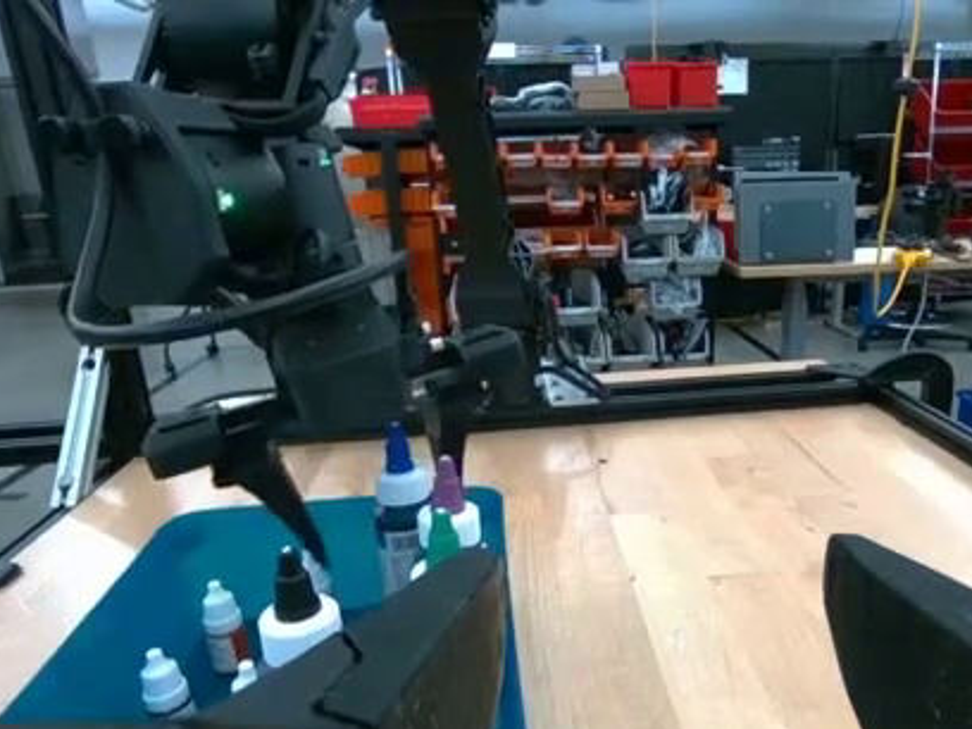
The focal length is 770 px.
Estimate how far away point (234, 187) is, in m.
0.284
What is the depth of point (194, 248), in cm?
27.0
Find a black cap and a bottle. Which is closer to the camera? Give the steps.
Black cap: pixel (296, 603), depth ≈ 26.4 cm
Bottle: pixel (227, 642), depth ≈ 39.1 cm
Comparison: 26.4 < 39.1
Closer: black cap
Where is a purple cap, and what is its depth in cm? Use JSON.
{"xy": [451, 487], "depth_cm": 33.9}
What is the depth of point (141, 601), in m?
0.369
